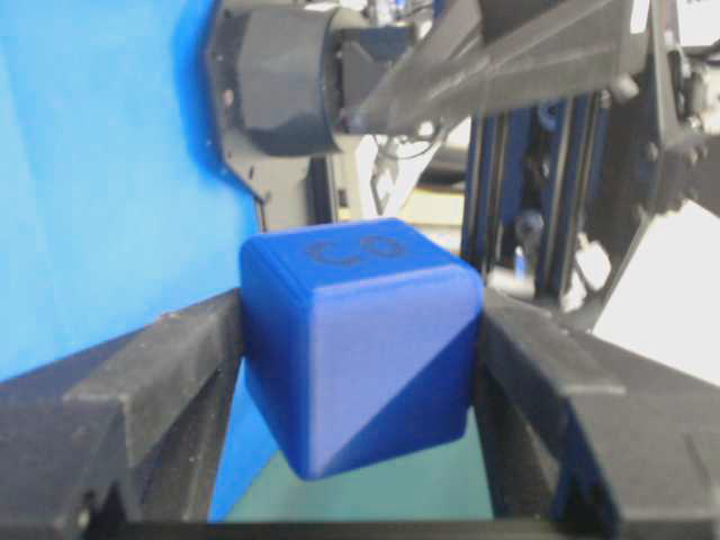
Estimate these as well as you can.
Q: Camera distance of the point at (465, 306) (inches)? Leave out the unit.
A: 5.6
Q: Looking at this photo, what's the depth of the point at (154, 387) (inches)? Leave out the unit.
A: 4.1
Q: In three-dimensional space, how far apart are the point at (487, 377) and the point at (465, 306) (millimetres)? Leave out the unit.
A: 15
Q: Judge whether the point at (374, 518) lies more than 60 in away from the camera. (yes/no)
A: no
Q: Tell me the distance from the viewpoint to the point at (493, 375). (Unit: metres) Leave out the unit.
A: 0.135
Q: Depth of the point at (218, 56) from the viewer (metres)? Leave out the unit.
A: 0.553
